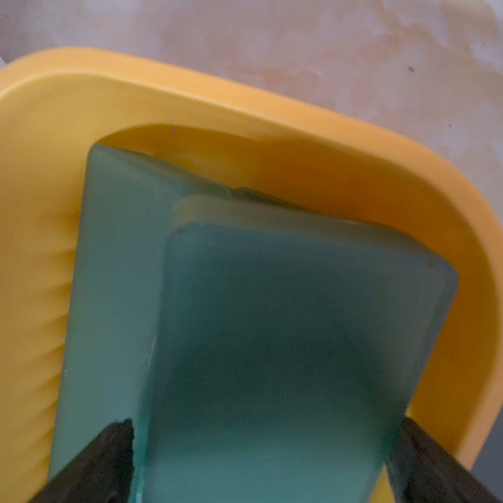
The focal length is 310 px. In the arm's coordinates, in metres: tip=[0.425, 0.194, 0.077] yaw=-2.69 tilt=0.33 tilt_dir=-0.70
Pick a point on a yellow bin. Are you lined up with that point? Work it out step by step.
Yellow bin: pixel (71, 97)
Going straight down, the gripper lands at: (276, 352)
Error right in the picture ≈ -0.056 m
Error up in the picture ≈ 0.096 m
Picture right, in the arm's axes = (cos(yaw), sin(yaw)) = (cos(-2.69), sin(-2.69)) = (-0.900, -0.436)
Picture up, in the arm's axes = (-sin(yaw), cos(yaw)) = (0.436, -0.900)
Move = error right × picture right + error up × picture up = -0.056 × (-0.900, -0.436) + 0.096 × (0.436, -0.900) = (0.092, -0.062) m
Goal = tip + move = (0.425, 0.194) + (0.092, -0.062) = (0.517, 0.132) m
Length of the move = √(0.092² + (-0.062)²) = 0.111 m
Lined up (within 0.02 m)? 0.111 ≥ 0.02, so no
